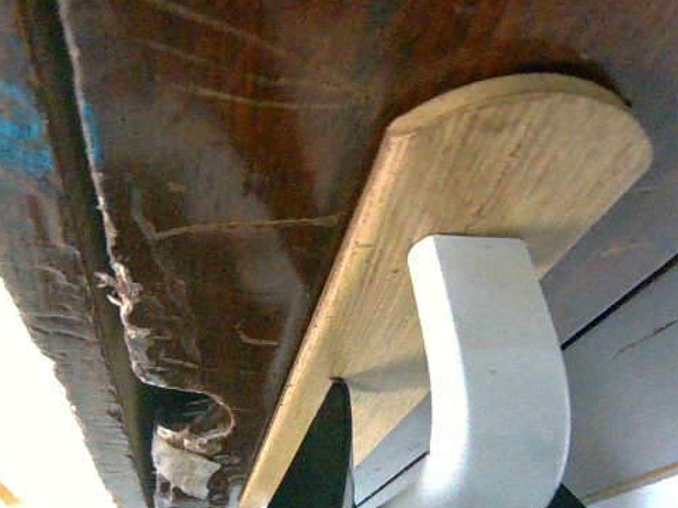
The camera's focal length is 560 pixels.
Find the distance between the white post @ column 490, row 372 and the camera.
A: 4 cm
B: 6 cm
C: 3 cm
B
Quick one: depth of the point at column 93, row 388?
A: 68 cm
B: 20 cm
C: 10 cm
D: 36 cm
C
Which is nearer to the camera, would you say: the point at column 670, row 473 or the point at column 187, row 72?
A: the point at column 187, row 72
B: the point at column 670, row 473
A
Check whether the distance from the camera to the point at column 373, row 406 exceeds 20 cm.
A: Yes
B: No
B
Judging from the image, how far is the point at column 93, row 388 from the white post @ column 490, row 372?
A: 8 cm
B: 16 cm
A
